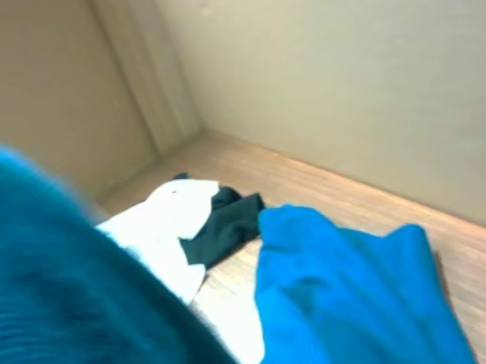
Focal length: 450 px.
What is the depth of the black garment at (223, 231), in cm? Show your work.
True size ≈ 12.0 cm
Opposite edges: (200, 263), (251, 195)
Size in pixels = √((251 - 200)² + (263 - 195)²) = 85 px
Distance = focal length × true size / size in pixels = 450 × 12.0 / 85 = 63.5 cm
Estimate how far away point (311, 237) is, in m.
0.503
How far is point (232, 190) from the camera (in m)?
0.643
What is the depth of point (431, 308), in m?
0.388
